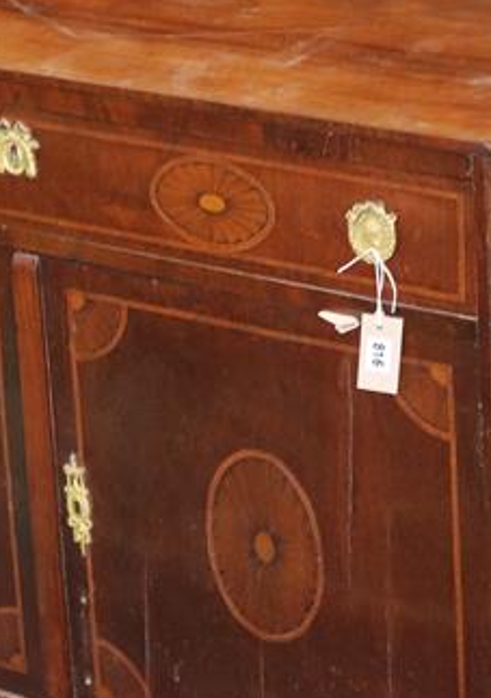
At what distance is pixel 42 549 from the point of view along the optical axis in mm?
2677

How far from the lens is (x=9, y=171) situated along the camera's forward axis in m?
2.49

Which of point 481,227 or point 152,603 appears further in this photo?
point 152,603

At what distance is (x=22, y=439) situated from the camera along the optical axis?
8.64 ft

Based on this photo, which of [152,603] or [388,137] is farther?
[152,603]

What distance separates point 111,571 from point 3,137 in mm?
494

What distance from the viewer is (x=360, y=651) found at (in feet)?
8.24

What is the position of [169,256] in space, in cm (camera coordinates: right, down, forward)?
(-7, -9, 243)

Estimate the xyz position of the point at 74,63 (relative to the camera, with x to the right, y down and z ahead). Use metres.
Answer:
(-0.17, -0.28, 2.42)

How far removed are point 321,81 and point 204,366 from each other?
32 cm

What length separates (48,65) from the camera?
2415 millimetres

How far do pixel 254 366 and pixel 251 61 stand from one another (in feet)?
0.99

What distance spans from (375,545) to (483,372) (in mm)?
254

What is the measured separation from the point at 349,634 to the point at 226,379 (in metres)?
0.29

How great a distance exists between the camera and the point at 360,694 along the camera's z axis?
2532 mm

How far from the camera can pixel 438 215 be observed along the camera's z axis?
223 cm

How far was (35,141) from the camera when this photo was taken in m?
2.45

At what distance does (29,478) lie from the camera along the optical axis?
2650 mm

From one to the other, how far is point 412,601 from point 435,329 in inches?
12.2

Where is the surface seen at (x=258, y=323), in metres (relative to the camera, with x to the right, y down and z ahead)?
(0.01, -0.03, 2.41)
